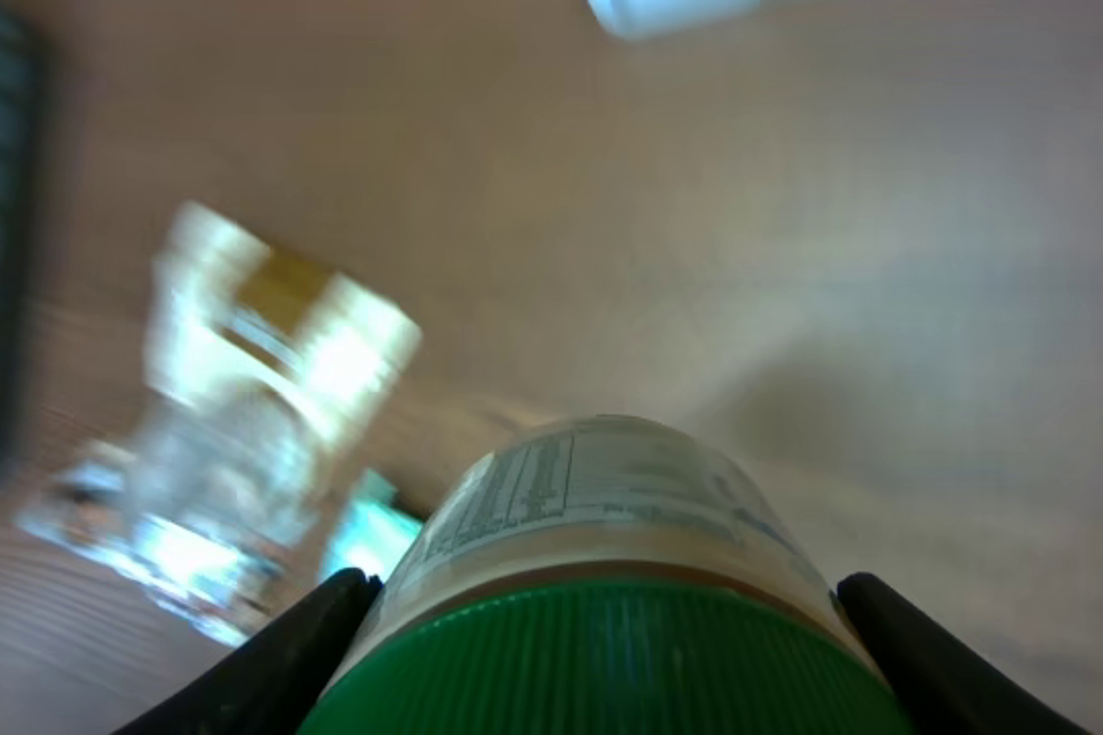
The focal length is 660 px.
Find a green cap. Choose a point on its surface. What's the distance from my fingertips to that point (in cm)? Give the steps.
Where the fingertips would meet: pixel (622, 607), depth ~ 9.5 cm
Green cap: pixel (617, 654), depth ~ 5.8 cm
Ahead = object depth - fingertip depth = 5.8 - 9.5 = -3.7 cm
Right of the fingertips ~ 0.0 cm
Down from the fingertips ~ -0.9 cm
Total distance = sqrt(ahead**2 + right**2 + down**2) = sqrt((-3.7)**2 + 0.0**2 + (-0.9)**2) = 3.8 cm
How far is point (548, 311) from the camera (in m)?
0.36
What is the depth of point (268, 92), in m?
0.42
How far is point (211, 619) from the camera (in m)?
0.40
